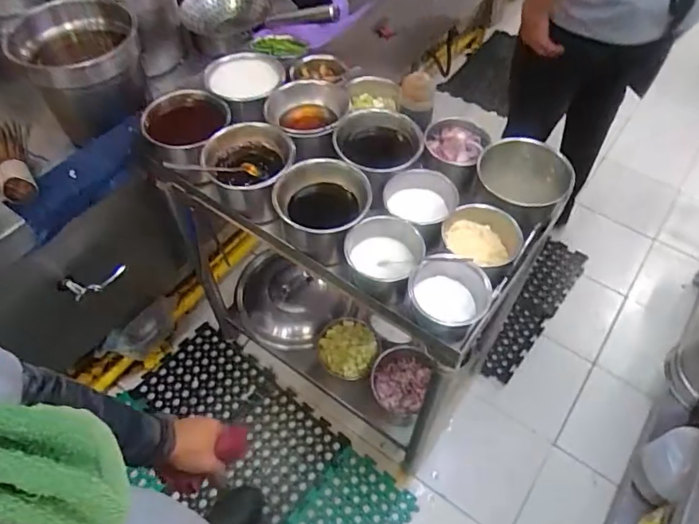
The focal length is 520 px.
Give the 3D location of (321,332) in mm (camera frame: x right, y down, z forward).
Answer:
(-79, 198, 1470)

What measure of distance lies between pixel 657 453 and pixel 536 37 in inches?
38.02

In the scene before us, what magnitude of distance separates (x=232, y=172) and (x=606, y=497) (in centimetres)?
123.7

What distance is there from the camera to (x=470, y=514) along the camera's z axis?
1.344 metres

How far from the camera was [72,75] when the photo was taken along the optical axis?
3.079ft

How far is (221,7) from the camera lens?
1273mm

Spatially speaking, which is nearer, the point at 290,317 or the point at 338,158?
the point at 338,158

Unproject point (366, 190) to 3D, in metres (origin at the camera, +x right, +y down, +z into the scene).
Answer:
(0.029, -0.121, 0.886)

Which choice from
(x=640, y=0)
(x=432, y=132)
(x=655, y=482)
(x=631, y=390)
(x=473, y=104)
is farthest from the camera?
(x=473, y=104)

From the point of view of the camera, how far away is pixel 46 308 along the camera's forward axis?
3.419 ft

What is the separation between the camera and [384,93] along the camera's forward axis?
1.042 meters

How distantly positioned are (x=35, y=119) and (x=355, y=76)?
789 millimetres

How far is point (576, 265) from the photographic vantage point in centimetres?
175.3

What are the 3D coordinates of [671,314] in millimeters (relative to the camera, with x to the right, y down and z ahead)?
(1015, 167, 1650)

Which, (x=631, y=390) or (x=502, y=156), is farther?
(x=631, y=390)

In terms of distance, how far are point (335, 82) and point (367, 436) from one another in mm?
942

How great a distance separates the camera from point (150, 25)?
127.0 centimetres

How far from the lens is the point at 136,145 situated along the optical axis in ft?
3.335

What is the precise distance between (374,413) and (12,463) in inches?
45.25

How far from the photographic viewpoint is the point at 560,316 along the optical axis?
1656 millimetres

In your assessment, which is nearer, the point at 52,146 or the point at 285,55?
the point at 285,55

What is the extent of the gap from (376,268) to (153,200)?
0.520 meters

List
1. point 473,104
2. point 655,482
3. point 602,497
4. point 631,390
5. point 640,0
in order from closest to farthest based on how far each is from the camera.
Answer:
point 640,0 → point 655,482 → point 602,497 → point 631,390 → point 473,104
